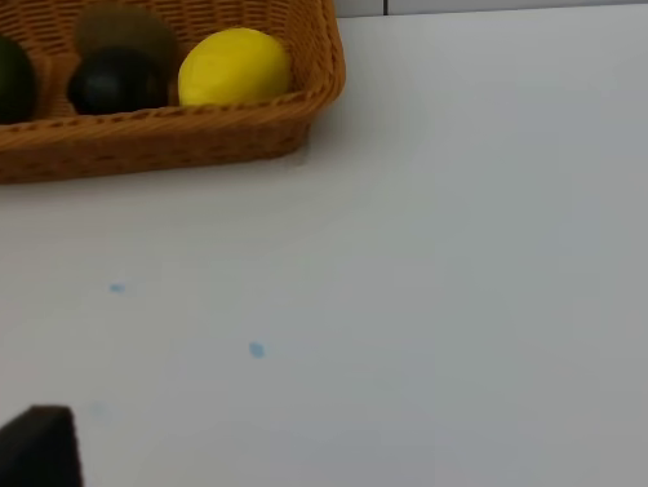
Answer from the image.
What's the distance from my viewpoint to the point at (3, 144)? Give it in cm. About 48.3 centimetres from the camera.
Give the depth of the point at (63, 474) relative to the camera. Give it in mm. 114 millimetres or so.
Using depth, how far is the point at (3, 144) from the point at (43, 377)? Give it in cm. My estimate is 14.5 centimetres.
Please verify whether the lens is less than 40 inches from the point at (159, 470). Yes.
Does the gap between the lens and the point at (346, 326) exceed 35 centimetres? Yes.
